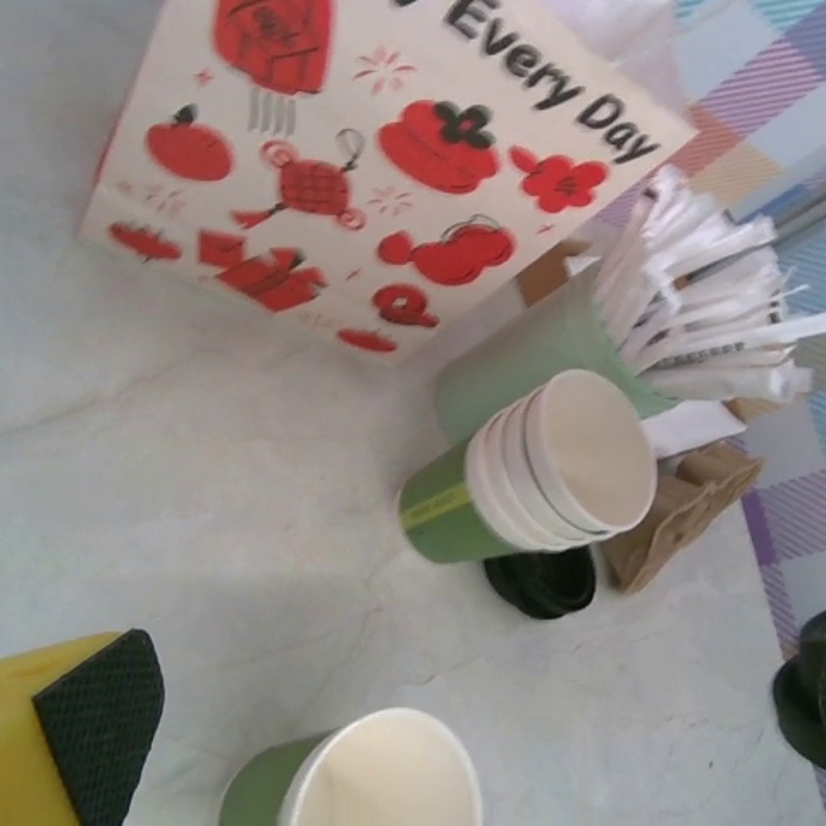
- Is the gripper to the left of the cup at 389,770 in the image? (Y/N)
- N
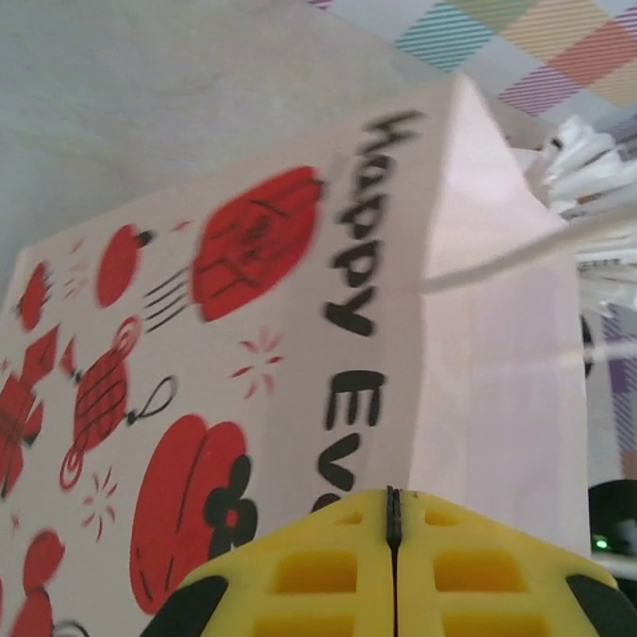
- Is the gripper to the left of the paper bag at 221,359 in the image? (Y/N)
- N
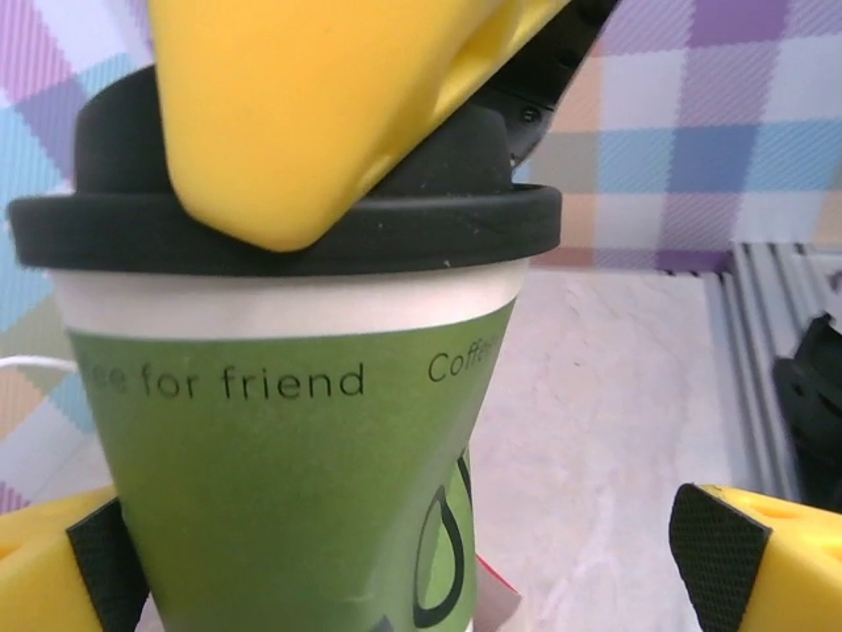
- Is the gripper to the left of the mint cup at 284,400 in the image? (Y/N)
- N
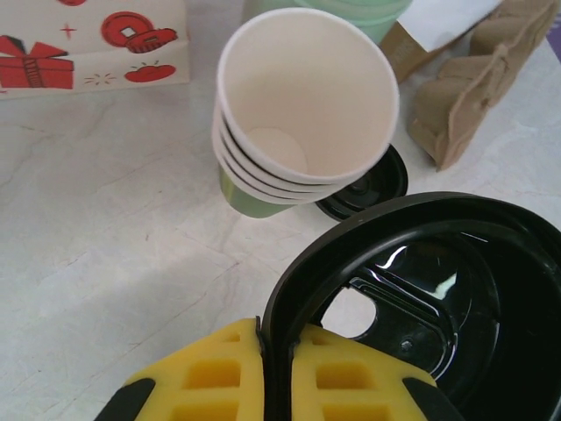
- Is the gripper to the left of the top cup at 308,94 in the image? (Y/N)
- Y
